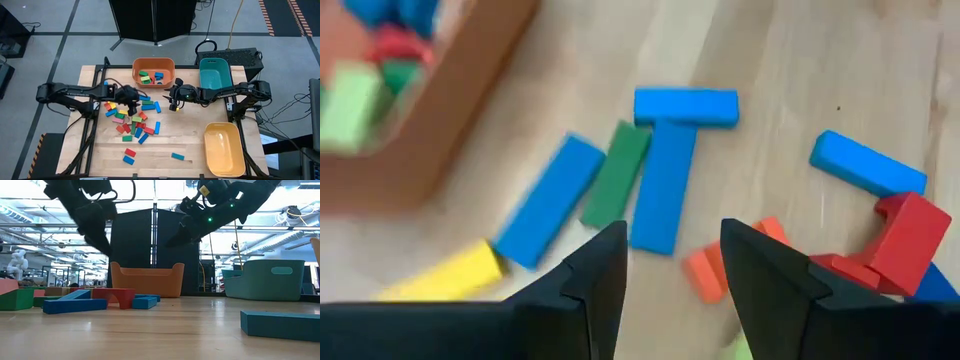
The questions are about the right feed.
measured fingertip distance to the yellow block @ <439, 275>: 0.165 m
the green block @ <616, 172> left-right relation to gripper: left
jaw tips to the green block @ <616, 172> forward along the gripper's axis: 0.113 m
